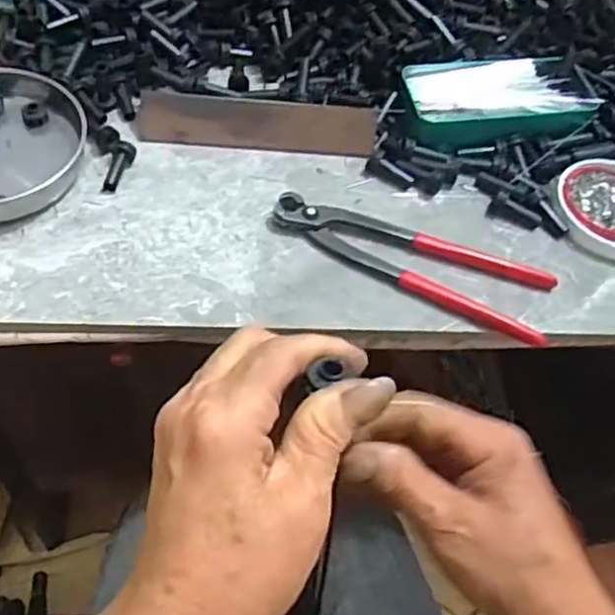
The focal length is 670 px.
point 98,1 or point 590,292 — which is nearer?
point 590,292

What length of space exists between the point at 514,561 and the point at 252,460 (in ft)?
0.411

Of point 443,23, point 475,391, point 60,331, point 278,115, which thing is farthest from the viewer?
point 475,391

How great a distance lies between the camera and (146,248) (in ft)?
1.499

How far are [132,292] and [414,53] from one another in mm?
315

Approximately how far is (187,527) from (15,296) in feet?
0.879

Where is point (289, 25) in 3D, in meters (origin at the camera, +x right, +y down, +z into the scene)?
(-0.017, -0.244, 0.582)

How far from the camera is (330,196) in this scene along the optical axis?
1.683 ft

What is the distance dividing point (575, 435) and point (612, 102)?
0.826m

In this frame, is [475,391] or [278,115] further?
[475,391]

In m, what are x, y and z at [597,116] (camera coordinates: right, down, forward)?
(0.243, -0.161, 0.590)

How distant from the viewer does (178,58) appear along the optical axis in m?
0.553

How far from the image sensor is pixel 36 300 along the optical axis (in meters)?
0.419

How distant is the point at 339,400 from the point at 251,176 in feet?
0.997

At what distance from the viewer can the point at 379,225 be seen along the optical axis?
1.600ft

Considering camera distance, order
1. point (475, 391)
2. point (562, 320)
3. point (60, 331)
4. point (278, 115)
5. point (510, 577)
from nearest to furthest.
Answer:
1. point (510, 577)
2. point (60, 331)
3. point (562, 320)
4. point (278, 115)
5. point (475, 391)

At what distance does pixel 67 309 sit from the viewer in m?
0.420

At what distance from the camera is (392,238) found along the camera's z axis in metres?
0.485

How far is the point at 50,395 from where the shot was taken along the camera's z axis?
0.672 meters

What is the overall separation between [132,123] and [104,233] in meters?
0.116

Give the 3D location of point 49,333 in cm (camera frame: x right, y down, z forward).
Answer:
(-16.6, 1.7, 41.9)

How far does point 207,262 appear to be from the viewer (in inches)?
18.00
